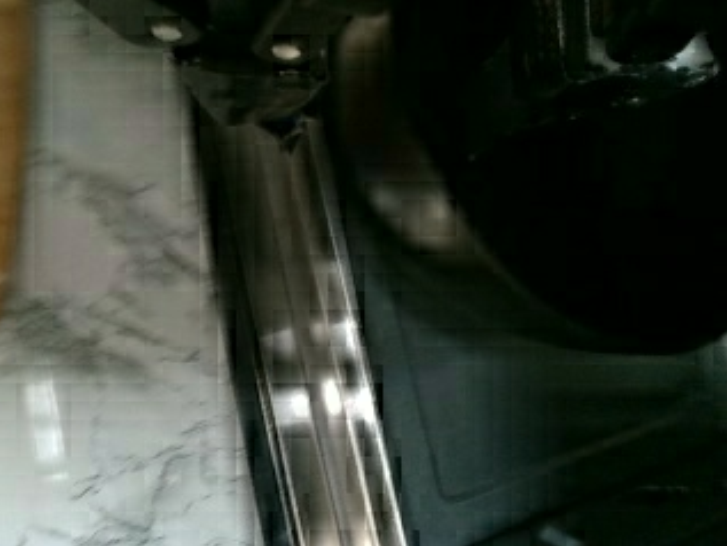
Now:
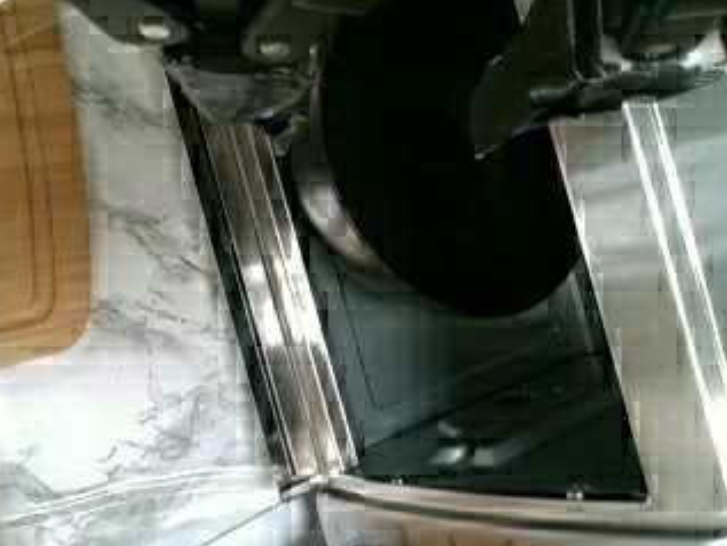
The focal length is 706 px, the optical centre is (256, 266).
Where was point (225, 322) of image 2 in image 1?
[221, 349]
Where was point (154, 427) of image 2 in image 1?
[94, 507]
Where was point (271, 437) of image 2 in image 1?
[275, 537]
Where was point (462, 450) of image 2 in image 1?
out of view
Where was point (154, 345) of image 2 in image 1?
[108, 375]
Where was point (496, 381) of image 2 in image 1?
[624, 471]
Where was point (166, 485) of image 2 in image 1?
out of view
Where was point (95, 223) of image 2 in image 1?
[35, 185]
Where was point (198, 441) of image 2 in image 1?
[162, 534]
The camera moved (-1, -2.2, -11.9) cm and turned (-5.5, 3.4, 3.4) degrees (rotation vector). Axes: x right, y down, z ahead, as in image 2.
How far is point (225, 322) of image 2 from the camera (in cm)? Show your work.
In image 1: (221, 349)
Lens distortion: small
Without the rotation = (221, 349) rotated by (5.5, -3.4, -3.4) degrees = (182, 284)
Disparity in x = 182 − 225 = -43 px
Pixels from centre = 182 − 256 = -74 px
Depth = (focal length × move right − pixels from centre × move ahead) ÷ disparity = (706 × (-1) − (-74) × (-11.9)) ÷ (-43) = (-706 − 880.6) ÷ (-43) = -1586.6 ÷ (-43) = 36.9 cm
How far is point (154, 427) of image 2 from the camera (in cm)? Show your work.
In image 1: (94, 507)
Lens distortion: small
Without the rotation = (94, 507) rotated by (5.5, -3.4, -3.4) degrees = (67, 447)
Disparity in x = 67 − 154 = -87 px
Pixels from centre = 67 − 256 = -189 px
Depth = (focal length × move right − pixels from centre × move ahead) ÷ disparity = (706 × (-1) − (-189) × (-11.9)) ÷ (-87) = (-706 − 2249.1) ÷ (-87) = -2955.1 ÷ (-87) = 34.0 cm
